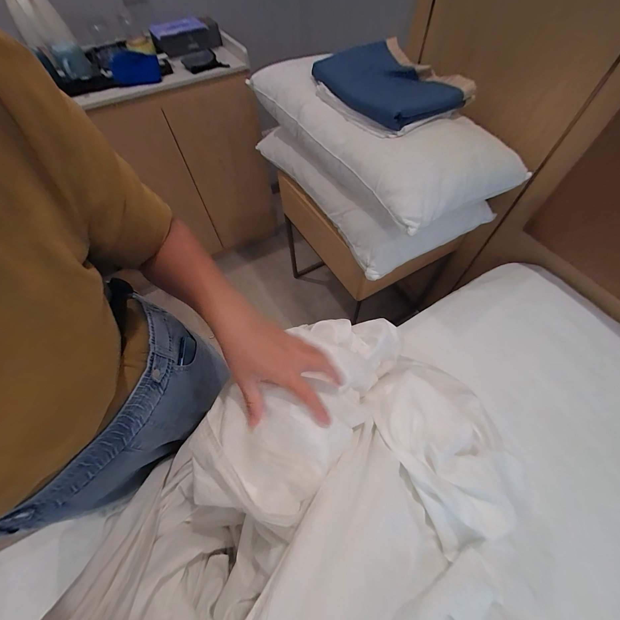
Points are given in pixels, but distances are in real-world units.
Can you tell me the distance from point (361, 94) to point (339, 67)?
9.4 cm

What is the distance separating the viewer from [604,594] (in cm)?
42.0

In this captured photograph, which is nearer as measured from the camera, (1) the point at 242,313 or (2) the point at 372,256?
(1) the point at 242,313

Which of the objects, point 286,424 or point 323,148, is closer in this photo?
point 286,424

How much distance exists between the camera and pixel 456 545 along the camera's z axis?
393 millimetres

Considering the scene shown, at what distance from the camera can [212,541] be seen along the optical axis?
0.356m

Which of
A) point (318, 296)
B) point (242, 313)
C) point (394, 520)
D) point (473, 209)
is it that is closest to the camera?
point (242, 313)

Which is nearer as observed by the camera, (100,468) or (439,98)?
(100,468)

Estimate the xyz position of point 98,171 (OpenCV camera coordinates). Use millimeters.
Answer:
(-150, -98, 188)

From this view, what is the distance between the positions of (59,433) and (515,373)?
2.504 ft

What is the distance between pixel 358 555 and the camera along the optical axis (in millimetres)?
249

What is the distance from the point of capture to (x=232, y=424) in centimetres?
30.0

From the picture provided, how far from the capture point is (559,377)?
0.588 m

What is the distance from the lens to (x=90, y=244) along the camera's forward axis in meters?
0.202

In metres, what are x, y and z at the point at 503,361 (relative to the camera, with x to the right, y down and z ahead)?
(0.443, 0.118, 0.601)

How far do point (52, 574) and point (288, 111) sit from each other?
1102 millimetres

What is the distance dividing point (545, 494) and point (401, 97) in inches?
33.03

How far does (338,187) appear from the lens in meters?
0.700

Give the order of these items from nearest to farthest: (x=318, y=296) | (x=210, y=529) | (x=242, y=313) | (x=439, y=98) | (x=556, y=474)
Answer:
(x=242, y=313) → (x=210, y=529) → (x=556, y=474) → (x=439, y=98) → (x=318, y=296)

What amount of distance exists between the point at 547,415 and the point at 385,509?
49.5 cm

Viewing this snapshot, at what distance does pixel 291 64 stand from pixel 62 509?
3.313ft

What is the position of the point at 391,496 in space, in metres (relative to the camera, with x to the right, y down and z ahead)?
(0.100, 0.228, 0.321)

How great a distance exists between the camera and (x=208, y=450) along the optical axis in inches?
10.91
